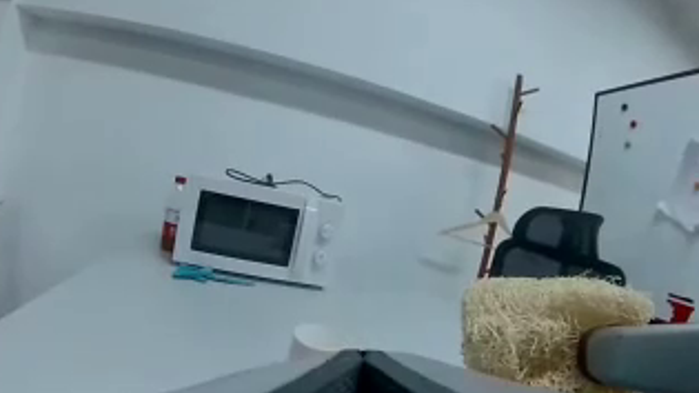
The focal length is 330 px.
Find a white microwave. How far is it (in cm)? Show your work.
Location: (236, 227)
Edges: (181, 217), (334, 244)
Apparent span = √((334 − 181)² + (244 − 217)²) = 155 px
Physical span ≈ 41.1 cm
Distance from the camera = focal length × physical span ÷ apparent span = 330 × 41.1 ÷ 155 = 87.5 cm
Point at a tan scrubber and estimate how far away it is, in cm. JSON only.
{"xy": [522, 327], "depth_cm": 12.7}
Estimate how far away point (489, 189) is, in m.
1.596
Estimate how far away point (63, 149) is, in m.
1.086
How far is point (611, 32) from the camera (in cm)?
167.6
